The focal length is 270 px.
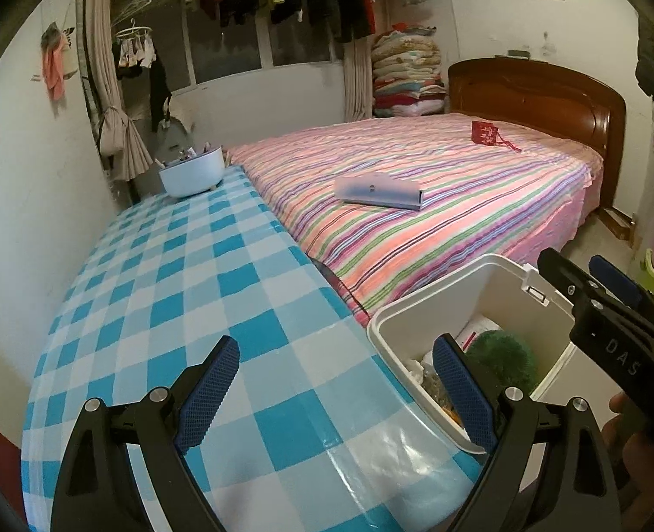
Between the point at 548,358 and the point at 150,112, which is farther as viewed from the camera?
the point at 150,112

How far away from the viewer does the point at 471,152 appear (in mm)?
740

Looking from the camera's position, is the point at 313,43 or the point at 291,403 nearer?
the point at 291,403

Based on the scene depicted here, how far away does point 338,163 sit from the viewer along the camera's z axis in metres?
0.722

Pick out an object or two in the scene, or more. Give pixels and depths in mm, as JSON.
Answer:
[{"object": "checked table", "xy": [169, 288], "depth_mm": 358}]

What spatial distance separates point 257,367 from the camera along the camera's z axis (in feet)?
0.757

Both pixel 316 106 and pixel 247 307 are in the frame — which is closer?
pixel 247 307

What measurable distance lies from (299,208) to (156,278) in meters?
0.311

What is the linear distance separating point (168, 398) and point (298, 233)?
441 millimetres

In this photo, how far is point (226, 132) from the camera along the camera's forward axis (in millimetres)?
2276

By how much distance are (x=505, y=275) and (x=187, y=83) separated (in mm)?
2803

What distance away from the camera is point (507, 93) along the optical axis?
1.438m

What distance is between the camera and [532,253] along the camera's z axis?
579 millimetres

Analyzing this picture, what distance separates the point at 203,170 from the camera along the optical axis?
0.688 meters

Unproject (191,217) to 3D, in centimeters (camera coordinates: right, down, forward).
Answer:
(-33.1, -11.8, 58.2)

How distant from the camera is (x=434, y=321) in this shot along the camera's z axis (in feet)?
0.990

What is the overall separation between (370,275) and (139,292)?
370 millimetres

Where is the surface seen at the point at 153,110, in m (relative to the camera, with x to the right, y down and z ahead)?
(-1.200, -1.068, 1.309)
